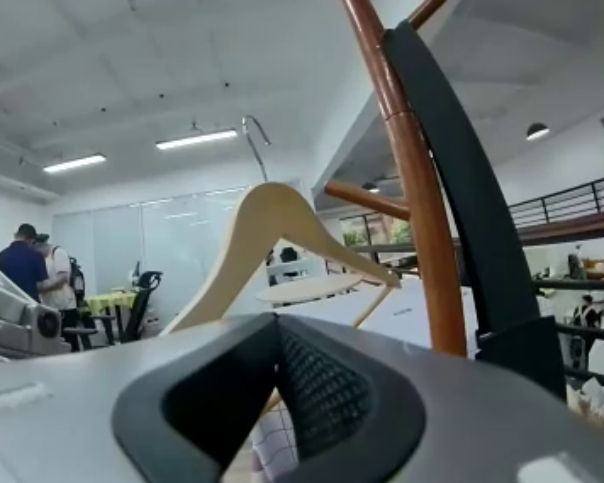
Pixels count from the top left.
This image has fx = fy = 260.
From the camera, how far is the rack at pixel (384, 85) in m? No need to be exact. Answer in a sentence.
From the lens, the rack at pixel (384, 85) is about 0.2 meters away.
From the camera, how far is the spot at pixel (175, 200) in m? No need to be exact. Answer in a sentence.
From the lens, the spot at pixel (175, 200) is about 4.1 meters away.
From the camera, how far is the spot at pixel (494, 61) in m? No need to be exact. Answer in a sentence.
From the lens, the spot at pixel (494, 61) is about 3.0 meters away.
